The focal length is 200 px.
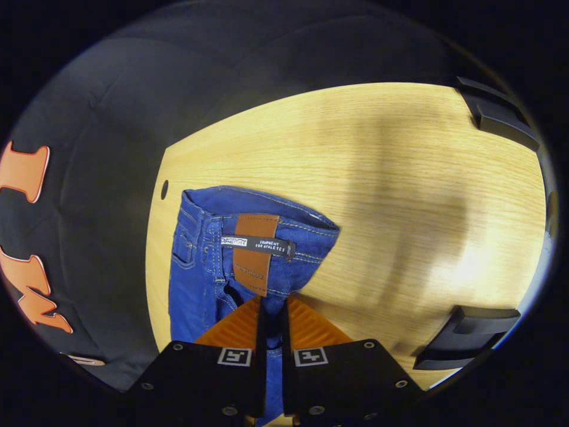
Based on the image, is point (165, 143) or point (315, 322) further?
point (165, 143)

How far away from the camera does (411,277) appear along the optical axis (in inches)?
3.69

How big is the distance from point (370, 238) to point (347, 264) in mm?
26

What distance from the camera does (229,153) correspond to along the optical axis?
24.3 centimetres

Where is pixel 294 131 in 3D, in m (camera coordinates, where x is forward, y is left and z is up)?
(0.175, -0.012, 0.093)

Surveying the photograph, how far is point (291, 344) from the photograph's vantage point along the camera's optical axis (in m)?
0.073

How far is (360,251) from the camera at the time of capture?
0.119m

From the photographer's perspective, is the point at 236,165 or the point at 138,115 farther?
the point at 138,115

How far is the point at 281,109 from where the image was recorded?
7.65 inches

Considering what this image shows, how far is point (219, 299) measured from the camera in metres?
0.163

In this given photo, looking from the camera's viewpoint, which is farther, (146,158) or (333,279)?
(146,158)

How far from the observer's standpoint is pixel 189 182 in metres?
0.311

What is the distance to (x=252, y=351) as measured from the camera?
0.061 meters

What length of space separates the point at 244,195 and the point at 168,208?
287 millimetres

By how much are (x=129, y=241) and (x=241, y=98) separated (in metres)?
0.645

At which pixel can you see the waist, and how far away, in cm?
[256,236], 13.3 cm

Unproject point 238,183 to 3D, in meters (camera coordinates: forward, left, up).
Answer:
(0.215, 0.053, 0.040)

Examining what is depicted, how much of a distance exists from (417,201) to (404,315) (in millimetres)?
85
